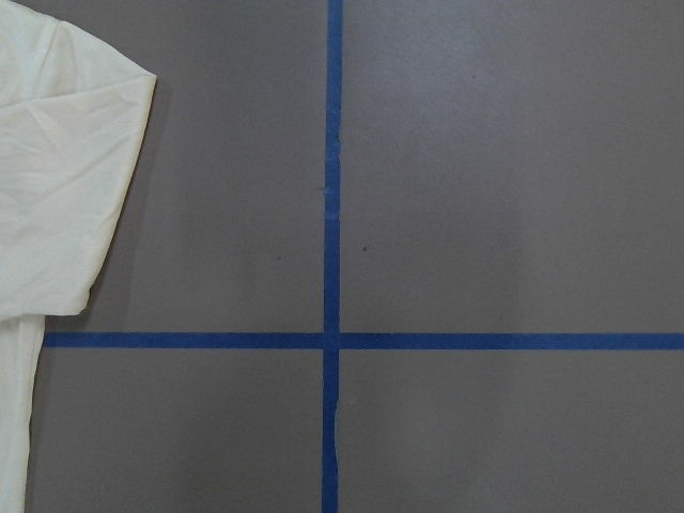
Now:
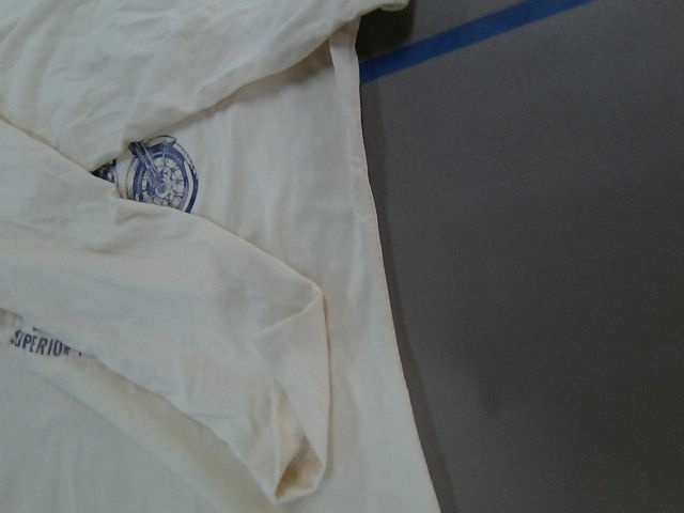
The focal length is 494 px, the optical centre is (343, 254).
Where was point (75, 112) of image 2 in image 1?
out of view
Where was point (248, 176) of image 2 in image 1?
out of view
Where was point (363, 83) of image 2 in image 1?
[44, 347]
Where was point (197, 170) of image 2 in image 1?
out of view
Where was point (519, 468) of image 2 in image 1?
out of view
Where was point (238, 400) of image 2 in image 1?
out of view
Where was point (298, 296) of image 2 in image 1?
out of view
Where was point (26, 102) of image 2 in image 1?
out of view
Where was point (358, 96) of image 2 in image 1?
[36, 359]
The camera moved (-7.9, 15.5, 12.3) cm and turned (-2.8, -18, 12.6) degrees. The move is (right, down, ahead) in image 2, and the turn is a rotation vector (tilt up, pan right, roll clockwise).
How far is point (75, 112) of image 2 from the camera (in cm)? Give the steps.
Match in image 1: out of view, so can't triangulate
Depth by eye ≈ 30.5 cm
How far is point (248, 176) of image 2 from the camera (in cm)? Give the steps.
Match in image 1: out of view, so can't triangulate
Depth by eye ≈ 26.2 cm
